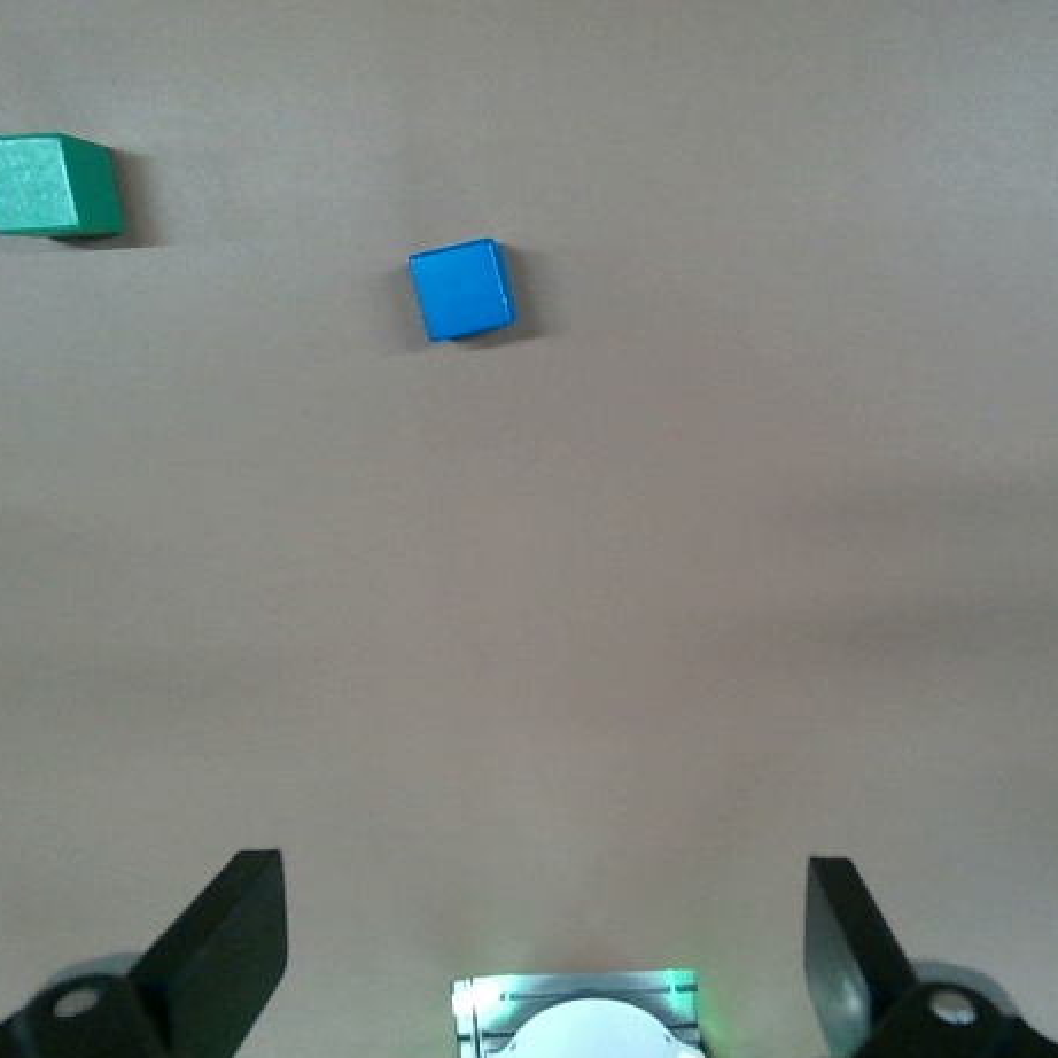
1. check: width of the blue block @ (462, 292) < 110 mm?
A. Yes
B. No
A
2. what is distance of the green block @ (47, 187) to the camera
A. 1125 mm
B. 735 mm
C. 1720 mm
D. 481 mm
D
